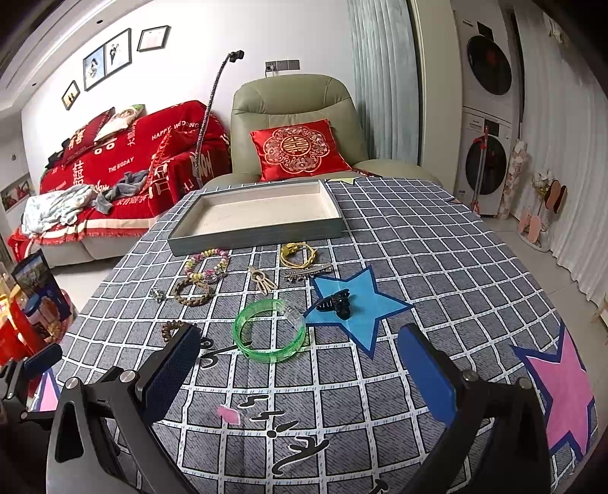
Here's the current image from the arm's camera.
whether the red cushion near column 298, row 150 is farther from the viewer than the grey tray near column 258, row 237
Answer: yep
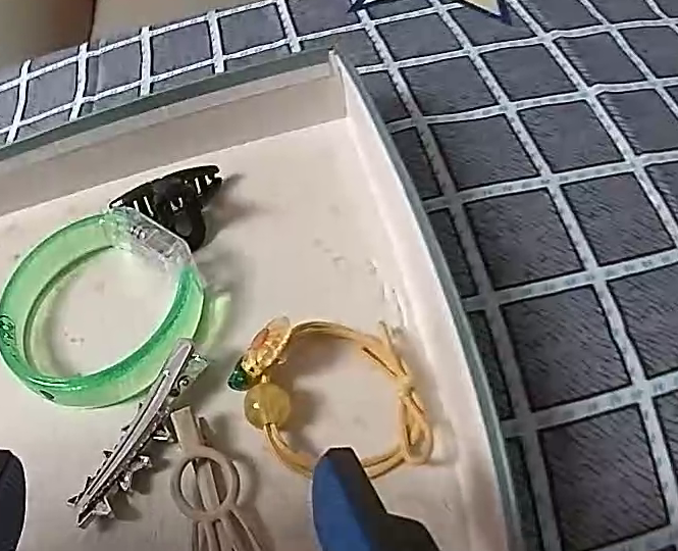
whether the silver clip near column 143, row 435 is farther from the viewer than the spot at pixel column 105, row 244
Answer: nope
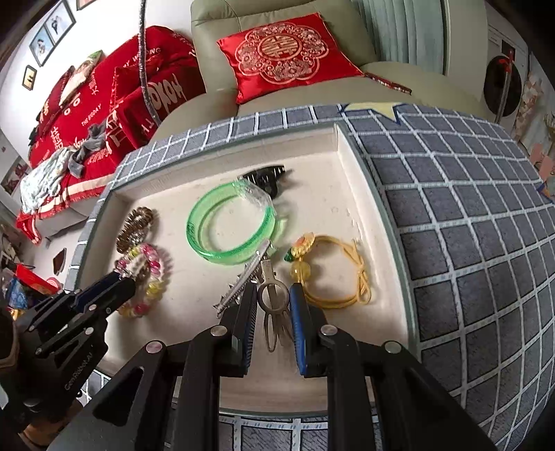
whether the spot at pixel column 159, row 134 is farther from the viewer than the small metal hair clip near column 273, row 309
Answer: yep
